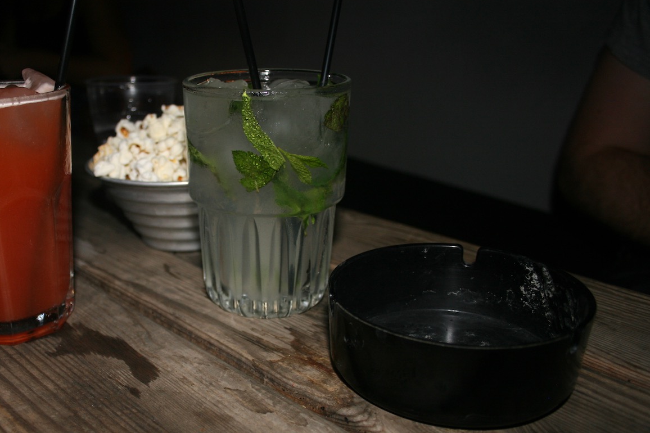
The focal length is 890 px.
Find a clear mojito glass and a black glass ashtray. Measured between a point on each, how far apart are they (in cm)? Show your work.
Clear mojito glass: pixel (266, 184), depth ~ 41.6 cm
Black glass ashtray: pixel (457, 332), depth ~ 39.7 cm
Gap across the image ~ 10.9 cm
Depth gap = 41.6 - 39.7 = 1.9 cm
Distance = sqrt(gap across the image**2 + depth gap**2) = sqrt(10.9**2 + 1.9**2) = 11.1 cm
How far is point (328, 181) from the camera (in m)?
0.426
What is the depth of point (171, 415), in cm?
37.0
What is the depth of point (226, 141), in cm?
41.5
